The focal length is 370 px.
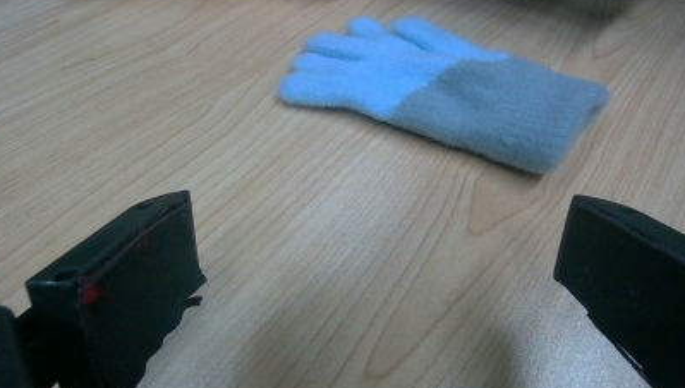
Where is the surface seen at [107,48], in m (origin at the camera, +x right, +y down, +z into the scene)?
(-0.136, -0.084, 0.214)

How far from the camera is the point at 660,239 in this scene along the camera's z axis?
63 millimetres

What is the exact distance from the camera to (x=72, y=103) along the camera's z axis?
18.5 centimetres

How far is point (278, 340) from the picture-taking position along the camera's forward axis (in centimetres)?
10.9

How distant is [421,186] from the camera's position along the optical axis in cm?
14.2

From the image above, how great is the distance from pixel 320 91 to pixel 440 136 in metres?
0.057

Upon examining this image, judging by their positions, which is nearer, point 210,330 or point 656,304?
point 656,304

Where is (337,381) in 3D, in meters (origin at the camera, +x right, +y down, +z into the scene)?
(-0.001, 0.052, 0.102)

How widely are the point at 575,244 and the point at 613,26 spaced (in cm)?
18.9

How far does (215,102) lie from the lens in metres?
0.179

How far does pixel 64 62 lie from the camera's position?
20.8 cm

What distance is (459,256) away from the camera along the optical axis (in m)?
0.124

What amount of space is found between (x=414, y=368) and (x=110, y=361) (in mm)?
75

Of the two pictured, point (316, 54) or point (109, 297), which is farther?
point (316, 54)

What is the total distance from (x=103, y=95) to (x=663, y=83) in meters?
0.270

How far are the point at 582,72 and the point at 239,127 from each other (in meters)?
0.166

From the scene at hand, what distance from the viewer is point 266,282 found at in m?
0.121

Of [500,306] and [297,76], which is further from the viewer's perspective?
[297,76]

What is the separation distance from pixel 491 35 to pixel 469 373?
17.5 centimetres

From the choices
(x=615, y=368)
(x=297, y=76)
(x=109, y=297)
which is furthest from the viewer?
(x=297, y=76)

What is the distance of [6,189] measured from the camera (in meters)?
0.151

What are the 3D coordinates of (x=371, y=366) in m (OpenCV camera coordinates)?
(0.008, 0.048, 0.104)

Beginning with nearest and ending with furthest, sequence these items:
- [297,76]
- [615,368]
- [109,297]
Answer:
1. [109,297]
2. [615,368]
3. [297,76]
